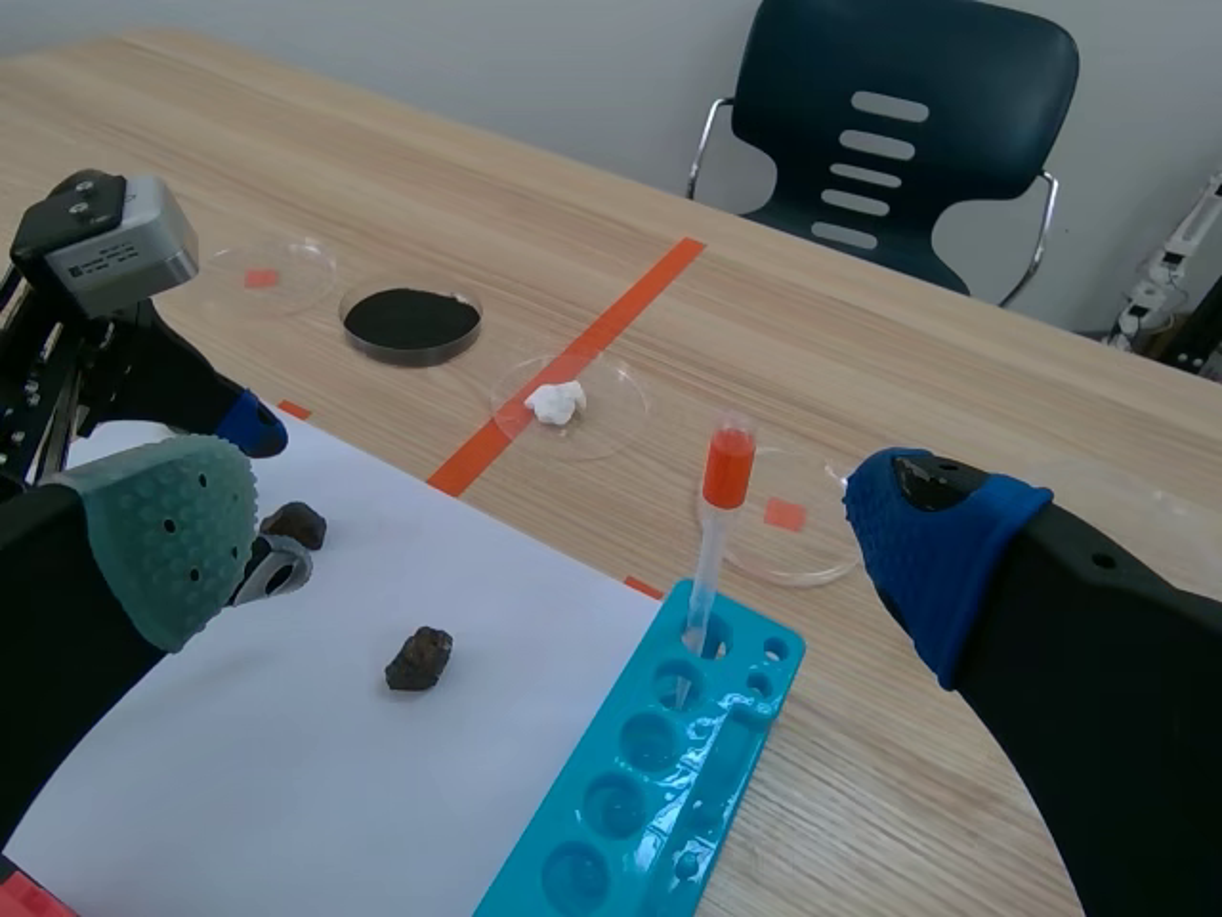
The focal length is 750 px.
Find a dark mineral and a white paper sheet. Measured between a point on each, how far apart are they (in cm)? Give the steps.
Dark mineral: pixel (417, 667), depth ≈ 30.1 cm
White paper sheet: pixel (260, 782), depth ≈ 27.8 cm
Gap across the image ≈ 6.5 cm
Depth gap = 30.1 − 27.8 = 2.3 cm
Total distance = √(gap across the image² + depth gap²) = √(6.5² + 2.3²) = 6.9 cm
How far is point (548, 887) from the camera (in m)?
0.250
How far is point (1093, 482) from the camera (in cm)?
45.2
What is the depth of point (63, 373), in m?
0.244
